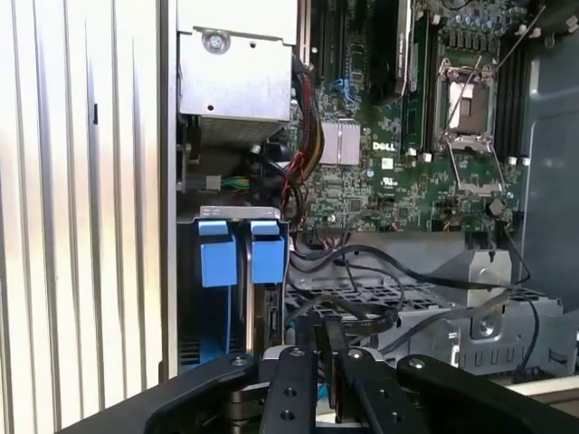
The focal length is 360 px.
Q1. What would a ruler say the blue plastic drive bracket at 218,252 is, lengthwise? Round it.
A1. Approximately 4 centimetres.

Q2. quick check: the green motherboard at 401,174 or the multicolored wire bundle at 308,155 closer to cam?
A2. The multicolored wire bundle.

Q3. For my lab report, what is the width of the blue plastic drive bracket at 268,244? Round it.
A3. Approximately 2 centimetres.

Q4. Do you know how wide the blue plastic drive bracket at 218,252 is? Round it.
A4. Approximately 2 centimetres.

